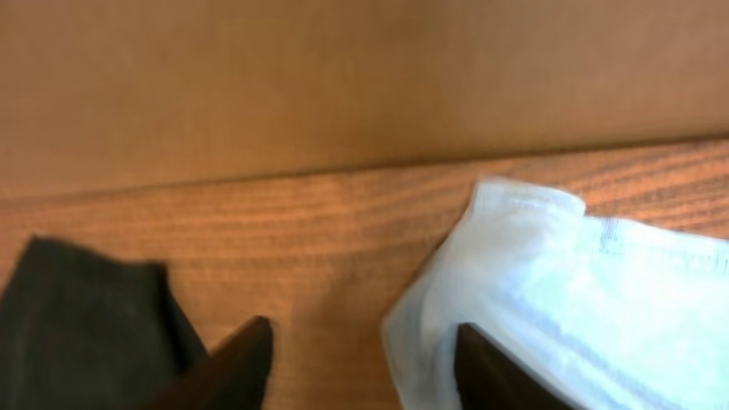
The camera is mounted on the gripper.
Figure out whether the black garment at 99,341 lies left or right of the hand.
left
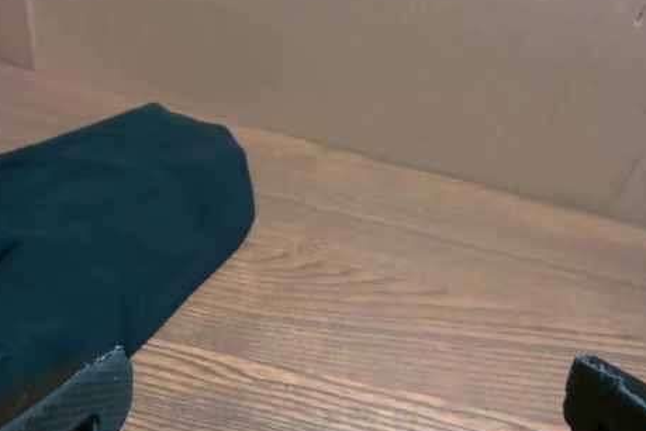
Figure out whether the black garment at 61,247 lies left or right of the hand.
left
